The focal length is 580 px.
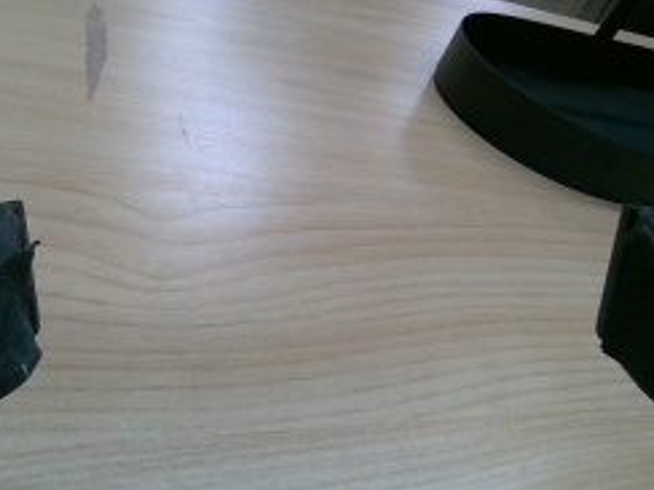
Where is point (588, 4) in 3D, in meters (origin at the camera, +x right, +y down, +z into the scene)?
(0.705, -0.659, 1.635)

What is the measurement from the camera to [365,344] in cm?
17.1

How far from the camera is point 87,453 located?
11.7 centimetres

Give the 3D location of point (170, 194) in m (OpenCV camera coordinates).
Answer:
(-0.052, -0.017, 0.187)

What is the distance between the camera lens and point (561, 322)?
217 millimetres

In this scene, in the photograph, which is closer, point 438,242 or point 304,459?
point 304,459

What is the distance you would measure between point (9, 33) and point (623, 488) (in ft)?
0.87

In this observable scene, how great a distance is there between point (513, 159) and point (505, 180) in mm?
25

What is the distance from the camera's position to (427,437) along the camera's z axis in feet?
0.51

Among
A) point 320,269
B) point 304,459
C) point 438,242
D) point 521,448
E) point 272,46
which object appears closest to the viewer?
point 304,459

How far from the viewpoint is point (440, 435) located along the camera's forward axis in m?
0.16

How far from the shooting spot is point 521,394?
18.1cm

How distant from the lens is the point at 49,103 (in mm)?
197

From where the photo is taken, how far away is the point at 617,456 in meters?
0.18

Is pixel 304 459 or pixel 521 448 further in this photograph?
pixel 521 448

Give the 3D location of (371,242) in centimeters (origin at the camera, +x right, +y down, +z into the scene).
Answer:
(1.5, -0.1, 20.9)

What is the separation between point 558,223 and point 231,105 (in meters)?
0.15

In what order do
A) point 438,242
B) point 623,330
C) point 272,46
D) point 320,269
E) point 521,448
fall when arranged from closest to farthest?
point 623,330 → point 521,448 → point 320,269 → point 438,242 → point 272,46

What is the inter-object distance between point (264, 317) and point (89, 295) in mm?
48

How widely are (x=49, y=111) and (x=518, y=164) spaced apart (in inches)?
8.73

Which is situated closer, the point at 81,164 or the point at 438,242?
the point at 81,164

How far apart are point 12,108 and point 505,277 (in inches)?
7.38

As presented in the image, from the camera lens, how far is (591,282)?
245 millimetres
